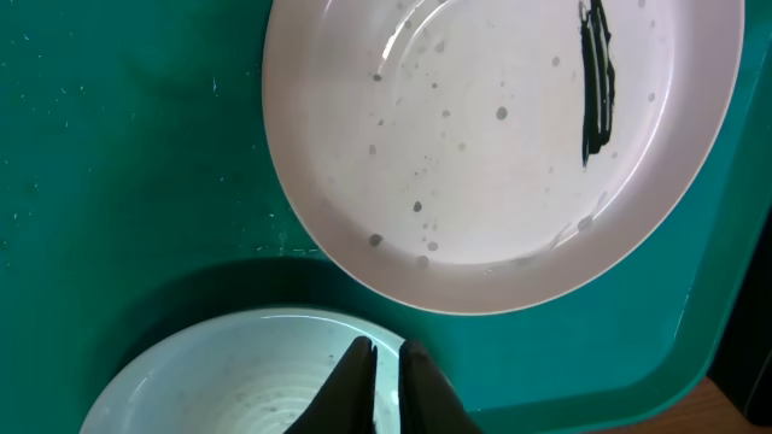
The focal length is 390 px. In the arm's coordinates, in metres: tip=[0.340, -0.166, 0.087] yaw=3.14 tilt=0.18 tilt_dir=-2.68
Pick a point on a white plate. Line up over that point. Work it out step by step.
White plate: pixel (483, 158)
Where the gripper would land: (356, 227)
Gap right in the picture ≈ 0.056 m
Gap up in the picture ≈ 0.028 m
Picture right, in the arm's axes = (cos(yaw), sin(yaw)) = (cos(3.14), sin(3.14)) = (-1.000, 0.002)
Picture up, in the arm's axes = (-sin(yaw), cos(yaw)) = (-0.002, -1.000)
Move = gap right × picture right + gap up × picture up = 0.056 × (-1.000, 0.002) + 0.028 × (-0.002, -1.000) = (-0.056, -0.028) m
Goal = tip + move = (0.340, -0.166) + (-0.056, -0.028) = (0.284, -0.194) m
Distance to move = √((-0.056)² + (-0.028)²) = 0.063 m
Lined up already (within 0.02 m)? 0.063 ≥ 0.02, so no
